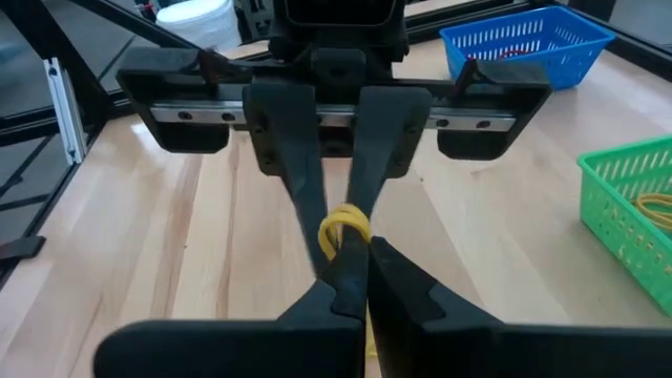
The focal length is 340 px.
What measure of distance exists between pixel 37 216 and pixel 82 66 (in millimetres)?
234

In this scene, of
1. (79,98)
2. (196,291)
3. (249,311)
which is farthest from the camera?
(79,98)

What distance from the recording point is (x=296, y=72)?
15.3cm

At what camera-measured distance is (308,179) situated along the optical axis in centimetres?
13.1

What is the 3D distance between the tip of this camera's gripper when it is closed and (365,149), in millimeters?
44

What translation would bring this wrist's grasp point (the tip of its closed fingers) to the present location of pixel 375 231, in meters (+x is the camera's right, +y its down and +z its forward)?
(0.023, 0.017, 0.187)

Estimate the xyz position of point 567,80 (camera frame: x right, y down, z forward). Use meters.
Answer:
(0.259, -0.124, 0.378)

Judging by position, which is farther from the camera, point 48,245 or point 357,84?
point 48,245

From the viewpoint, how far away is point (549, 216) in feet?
0.90

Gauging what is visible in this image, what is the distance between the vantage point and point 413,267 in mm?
81

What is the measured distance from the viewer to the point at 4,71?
3.21 metres

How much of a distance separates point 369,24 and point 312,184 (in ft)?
0.25

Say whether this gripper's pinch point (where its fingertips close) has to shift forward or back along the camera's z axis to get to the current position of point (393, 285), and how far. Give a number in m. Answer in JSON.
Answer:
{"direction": "back", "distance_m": 0.035}

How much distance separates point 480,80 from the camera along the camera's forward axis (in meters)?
0.14

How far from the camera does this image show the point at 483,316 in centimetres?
6.0

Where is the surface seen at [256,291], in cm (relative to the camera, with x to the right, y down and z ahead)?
(-6.5, 8.1, 27.5)

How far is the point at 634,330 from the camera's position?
36mm

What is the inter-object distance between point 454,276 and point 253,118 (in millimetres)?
191

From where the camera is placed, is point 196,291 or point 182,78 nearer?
point 182,78

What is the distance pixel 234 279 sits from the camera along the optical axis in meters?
0.29

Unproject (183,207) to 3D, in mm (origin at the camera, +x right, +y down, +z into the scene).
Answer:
(-165, 18, 365)

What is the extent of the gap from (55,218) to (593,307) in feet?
1.72

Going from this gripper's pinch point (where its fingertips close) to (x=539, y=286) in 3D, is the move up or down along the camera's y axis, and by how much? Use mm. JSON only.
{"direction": "down", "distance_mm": 48}

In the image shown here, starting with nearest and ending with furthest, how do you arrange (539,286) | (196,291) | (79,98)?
1. (539,286)
2. (196,291)
3. (79,98)

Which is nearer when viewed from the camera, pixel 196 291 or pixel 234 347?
pixel 234 347

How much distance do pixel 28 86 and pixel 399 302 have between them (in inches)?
157.50

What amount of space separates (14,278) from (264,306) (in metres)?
0.27
